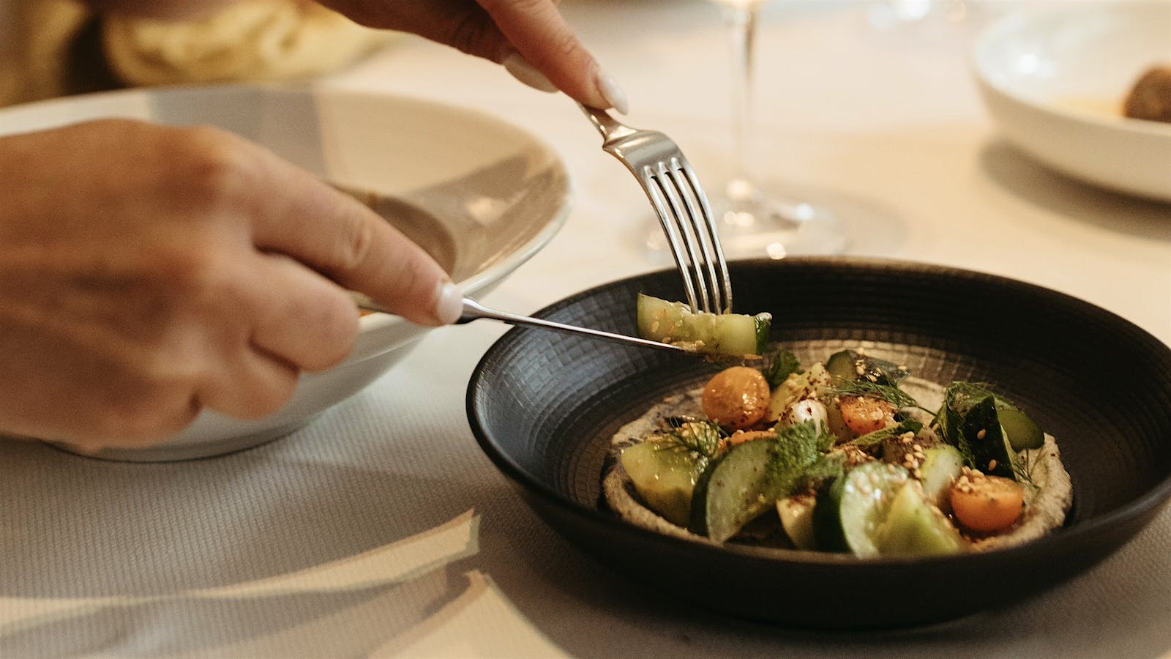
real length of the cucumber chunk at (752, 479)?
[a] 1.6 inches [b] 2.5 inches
a
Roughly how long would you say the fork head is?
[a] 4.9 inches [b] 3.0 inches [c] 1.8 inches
b
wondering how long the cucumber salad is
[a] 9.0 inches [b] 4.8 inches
b
